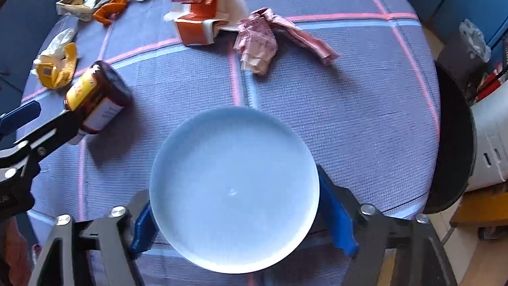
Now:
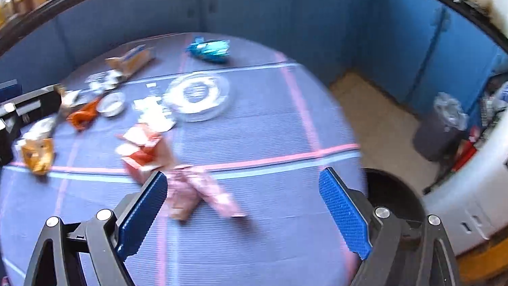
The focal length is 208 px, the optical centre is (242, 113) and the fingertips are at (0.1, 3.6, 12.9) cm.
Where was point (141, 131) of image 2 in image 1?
out of view
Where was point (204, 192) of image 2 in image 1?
[288, 34]
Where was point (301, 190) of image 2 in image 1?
[382, 46]
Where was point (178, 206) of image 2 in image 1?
[255, 57]
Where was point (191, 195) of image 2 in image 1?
[269, 43]
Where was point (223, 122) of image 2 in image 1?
out of view
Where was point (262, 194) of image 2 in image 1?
[346, 44]
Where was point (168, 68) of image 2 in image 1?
out of view
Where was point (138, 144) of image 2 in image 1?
[195, 0]
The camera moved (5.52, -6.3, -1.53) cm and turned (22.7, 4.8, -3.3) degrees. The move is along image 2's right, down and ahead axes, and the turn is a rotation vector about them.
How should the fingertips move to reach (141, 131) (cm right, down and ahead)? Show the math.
In image 1: out of view, so can't triangulate
Depth by eye ≈ 19.5 cm
Right of the camera ≈ -10.5 cm
Down from the camera ≈ 1.9 cm
From the fingertips = (right, down, depth) - fingertips = (-10.5, 1.9, 19.5) - (0.1, 3.6, 12.9) = (-10.6, -1.7, 6.6) cm
If I closed now, would that point be between the fingertips? no
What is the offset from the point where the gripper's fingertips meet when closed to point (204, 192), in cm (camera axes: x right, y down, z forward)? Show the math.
In image 1: (288, 34)
Lens distortion: too large to triangulate
Depth by eye ≈ 15.9 cm
Right of the camera ≈ -3.1 cm
Down from the camera ≈ 6.4 cm
From the fingertips = (right, down, depth) - fingertips = (-3.1, 6.4, 15.9) - (0.1, 3.6, 12.9) = (-3.2, 2.8, 3.0) cm
If I closed now, would that point be between the fingertips? no
